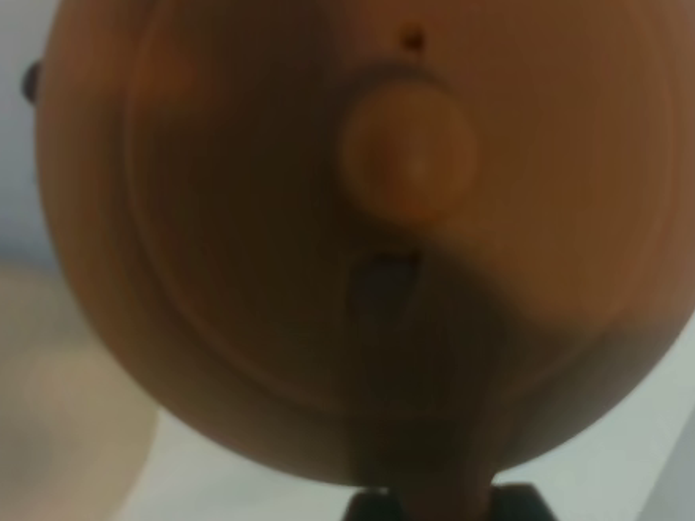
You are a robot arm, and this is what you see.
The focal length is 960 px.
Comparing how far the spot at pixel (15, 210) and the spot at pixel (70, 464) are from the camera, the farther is the spot at pixel (70, 464).
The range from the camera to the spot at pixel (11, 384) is 8.1 inches.
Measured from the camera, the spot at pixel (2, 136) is 7.1 inches away.
